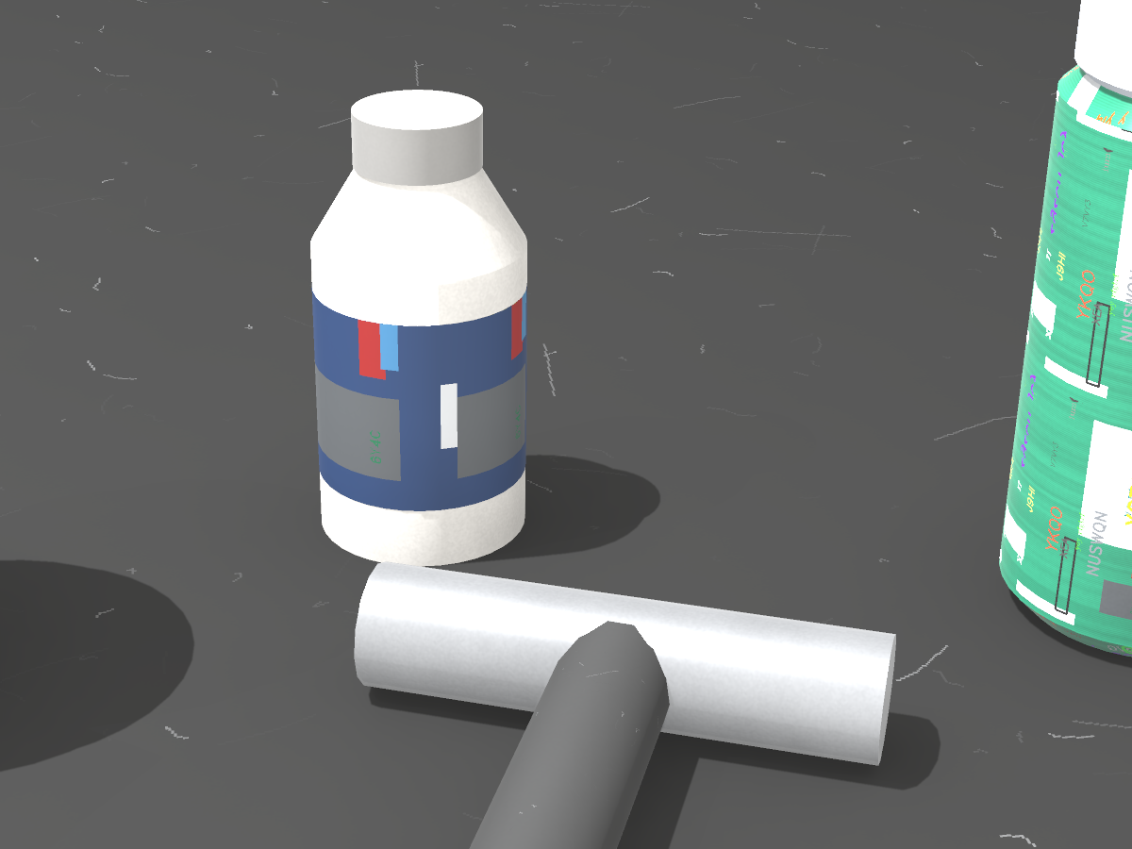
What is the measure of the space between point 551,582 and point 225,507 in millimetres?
89

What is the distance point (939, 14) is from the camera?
3.141ft

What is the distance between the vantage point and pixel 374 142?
465 mm

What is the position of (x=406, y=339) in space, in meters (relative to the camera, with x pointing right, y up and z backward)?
(-0.036, 0.019, -0.472)

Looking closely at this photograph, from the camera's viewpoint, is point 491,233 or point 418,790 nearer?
point 418,790

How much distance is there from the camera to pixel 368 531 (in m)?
0.497

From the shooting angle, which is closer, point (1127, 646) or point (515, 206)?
point (1127, 646)

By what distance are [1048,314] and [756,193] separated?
0.295 metres

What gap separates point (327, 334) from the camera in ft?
1.582

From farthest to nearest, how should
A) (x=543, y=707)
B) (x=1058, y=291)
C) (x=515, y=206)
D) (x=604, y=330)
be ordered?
1. (x=515, y=206)
2. (x=604, y=330)
3. (x=1058, y=291)
4. (x=543, y=707)

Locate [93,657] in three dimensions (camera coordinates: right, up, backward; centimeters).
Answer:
(-10.4, -5.1, -46.0)

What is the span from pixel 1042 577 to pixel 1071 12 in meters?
0.560

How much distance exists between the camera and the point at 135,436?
1.829 feet

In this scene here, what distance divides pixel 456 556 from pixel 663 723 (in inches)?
3.55

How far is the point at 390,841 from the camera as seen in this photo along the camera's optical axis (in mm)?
403

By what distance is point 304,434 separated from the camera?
0.560 metres

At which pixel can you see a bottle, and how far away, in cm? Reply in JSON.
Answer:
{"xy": [420, 340], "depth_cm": 47.2}

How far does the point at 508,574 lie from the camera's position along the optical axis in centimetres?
49.5
